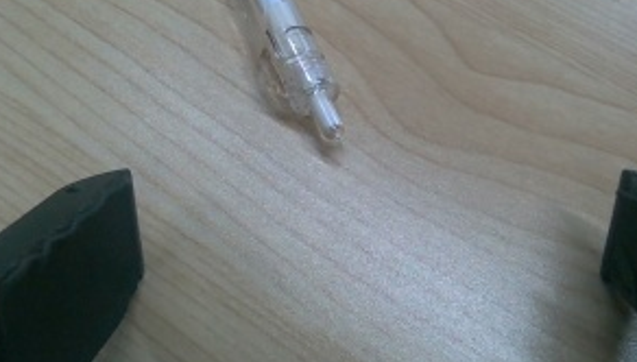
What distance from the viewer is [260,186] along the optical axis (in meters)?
0.106

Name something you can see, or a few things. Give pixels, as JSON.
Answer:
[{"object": "clear pen", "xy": [275, 18]}]

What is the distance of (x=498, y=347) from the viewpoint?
93 millimetres

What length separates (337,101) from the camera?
114 mm

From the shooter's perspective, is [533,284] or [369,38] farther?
[369,38]

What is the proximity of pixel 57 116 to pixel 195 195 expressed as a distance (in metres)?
0.041

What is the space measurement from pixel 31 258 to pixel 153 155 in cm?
5.3

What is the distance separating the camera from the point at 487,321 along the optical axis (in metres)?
0.094

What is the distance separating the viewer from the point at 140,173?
4.26 inches

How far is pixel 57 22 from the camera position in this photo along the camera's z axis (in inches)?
4.97

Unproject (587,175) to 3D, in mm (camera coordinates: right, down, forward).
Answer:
(61, -1, 106)

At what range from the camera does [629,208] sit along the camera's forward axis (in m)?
0.076

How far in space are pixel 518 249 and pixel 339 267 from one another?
38 millimetres

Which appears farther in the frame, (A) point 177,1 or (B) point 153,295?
(A) point 177,1

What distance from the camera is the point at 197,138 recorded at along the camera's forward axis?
0.365ft

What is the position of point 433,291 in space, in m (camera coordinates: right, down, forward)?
(0.023, 0.022, 0.097)
